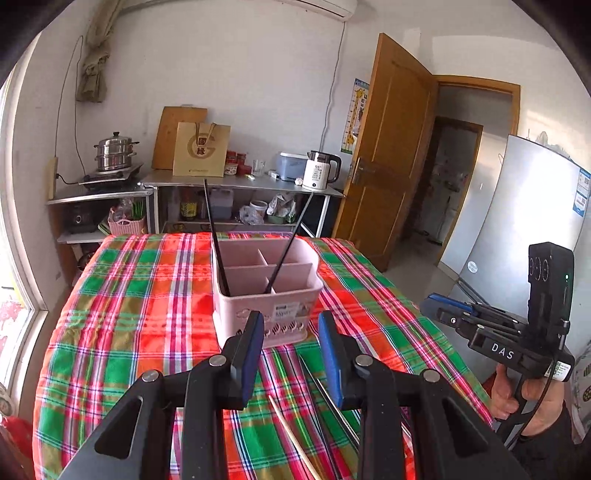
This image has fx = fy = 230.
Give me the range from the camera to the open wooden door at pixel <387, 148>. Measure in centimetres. 134.6 centimetres
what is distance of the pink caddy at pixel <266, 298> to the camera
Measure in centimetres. 28.3 centimetres
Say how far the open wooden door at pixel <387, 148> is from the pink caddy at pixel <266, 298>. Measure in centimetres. 150.8 centimetres
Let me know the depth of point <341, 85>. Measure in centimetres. 137.6 centimetres
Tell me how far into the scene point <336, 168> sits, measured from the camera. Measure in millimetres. 1283 millimetres
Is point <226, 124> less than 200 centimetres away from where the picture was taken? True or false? True
